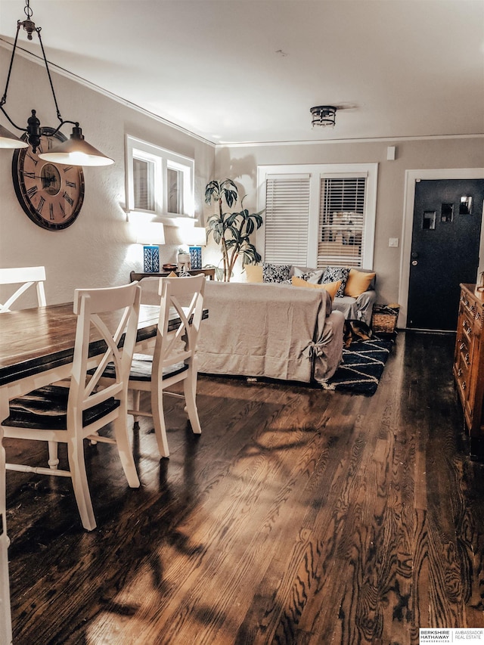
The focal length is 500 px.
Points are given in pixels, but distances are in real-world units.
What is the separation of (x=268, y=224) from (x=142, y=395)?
4.48 m

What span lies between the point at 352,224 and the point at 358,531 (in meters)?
5.80

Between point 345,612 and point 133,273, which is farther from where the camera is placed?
point 133,273

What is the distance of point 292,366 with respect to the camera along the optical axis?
13.4 feet

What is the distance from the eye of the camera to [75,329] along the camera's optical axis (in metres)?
2.36

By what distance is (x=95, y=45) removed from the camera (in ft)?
12.4

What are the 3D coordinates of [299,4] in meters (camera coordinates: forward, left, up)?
(3.04, -0.35, 1.94)

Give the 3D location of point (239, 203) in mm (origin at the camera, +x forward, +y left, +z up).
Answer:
(7762, 41, 1847)

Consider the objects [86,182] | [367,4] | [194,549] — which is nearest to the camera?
[194,549]

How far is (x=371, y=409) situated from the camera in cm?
357

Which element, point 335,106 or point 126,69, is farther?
point 335,106

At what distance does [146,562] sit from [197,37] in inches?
134

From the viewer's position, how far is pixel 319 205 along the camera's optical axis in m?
7.37

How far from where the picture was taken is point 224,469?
102 inches

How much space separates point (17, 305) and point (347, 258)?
4.79 m

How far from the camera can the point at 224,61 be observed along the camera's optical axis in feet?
13.3

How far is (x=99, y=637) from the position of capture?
1.46 meters

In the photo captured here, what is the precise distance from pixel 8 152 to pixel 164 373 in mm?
2315

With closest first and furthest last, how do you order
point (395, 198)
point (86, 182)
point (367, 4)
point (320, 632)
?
point (320, 632), point (367, 4), point (86, 182), point (395, 198)

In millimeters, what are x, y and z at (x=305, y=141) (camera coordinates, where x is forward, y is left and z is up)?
(7281, -932, 2637)

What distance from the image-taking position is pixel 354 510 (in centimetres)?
221

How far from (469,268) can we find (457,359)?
3179 millimetres

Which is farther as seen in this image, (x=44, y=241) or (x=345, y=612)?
(x=44, y=241)
